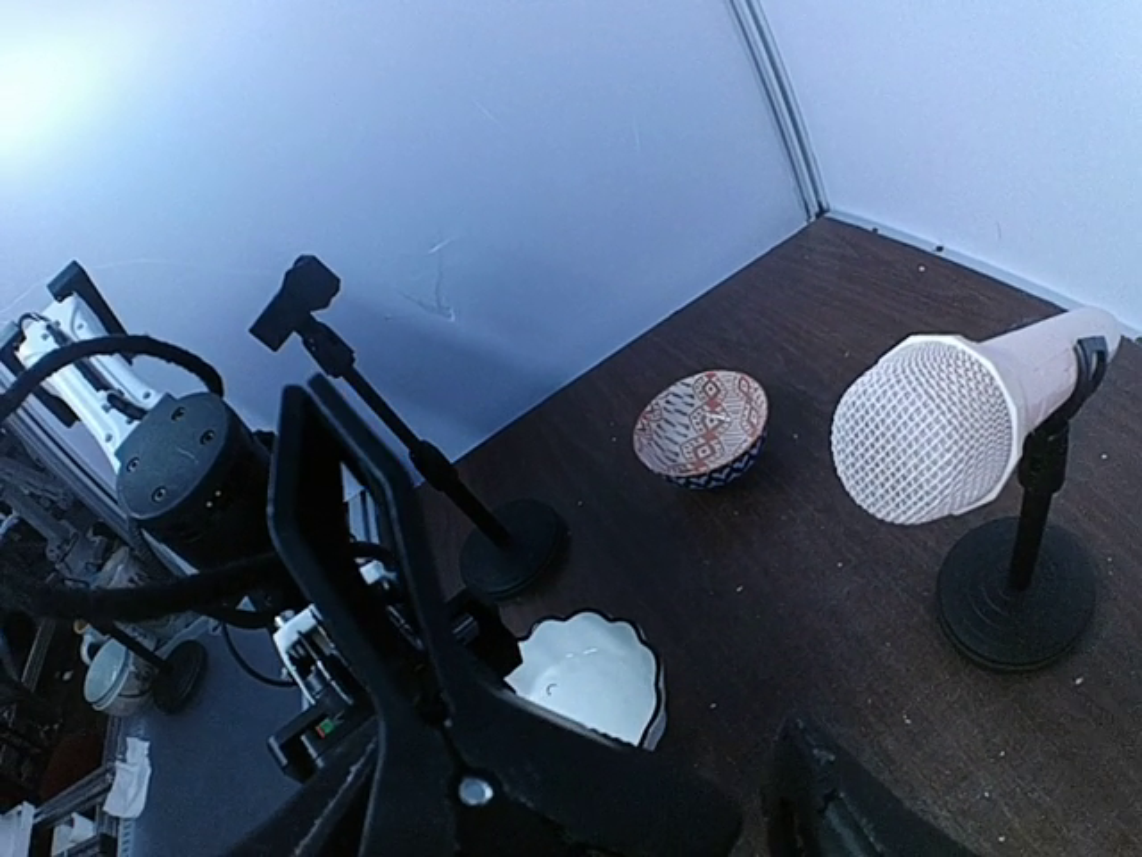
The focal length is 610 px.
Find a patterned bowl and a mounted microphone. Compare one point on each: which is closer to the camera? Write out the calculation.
Patterned bowl: at (700, 436), depth ≈ 53.9 cm
Mounted microphone: at (934, 424), depth ≈ 12.6 cm
Depths: 12.6 < 53.9
Closer to the camera: mounted microphone
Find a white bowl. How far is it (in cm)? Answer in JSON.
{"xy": [589, 668], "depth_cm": 41.8}
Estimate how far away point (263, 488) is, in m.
0.200
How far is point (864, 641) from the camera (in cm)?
35.0
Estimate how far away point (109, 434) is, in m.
0.276
